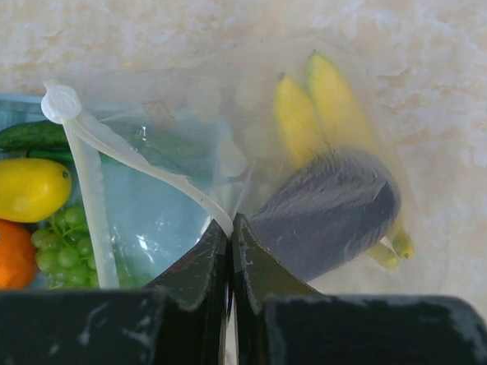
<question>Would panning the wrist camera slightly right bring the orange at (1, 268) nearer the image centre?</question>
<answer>no</answer>
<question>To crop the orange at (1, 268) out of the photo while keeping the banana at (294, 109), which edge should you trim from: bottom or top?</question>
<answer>bottom</answer>
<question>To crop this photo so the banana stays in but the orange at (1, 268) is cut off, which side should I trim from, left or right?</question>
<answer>left</answer>
